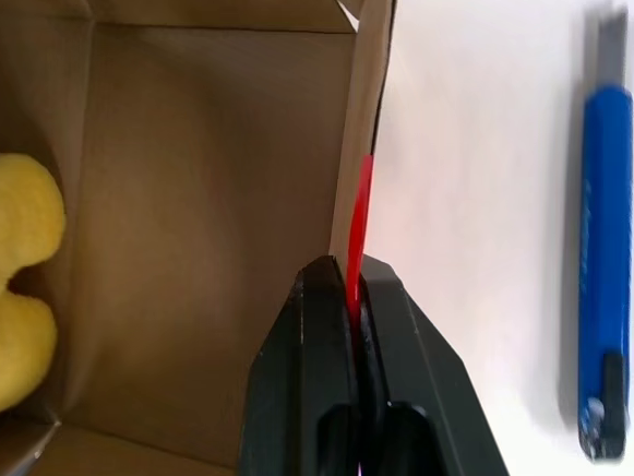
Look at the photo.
How far from the camera would you say the point at column 124, row 36 is? Give it in cm. Reply in plain English. -> The scene depth at the point at column 124, row 36 is 15.4 cm.
For this image, determine the depth of the point at column 134, row 312. Give it in cm. Reply in plain English. -> The estimated depth of the point at column 134, row 312 from the camera is 15.6 cm.
depth from camera for the blue cutter seen at column 605, row 264
Give it in cm. Reply in plain English. -> Measured from the camera, the blue cutter seen at column 605, row 264 is 13.6 cm away.
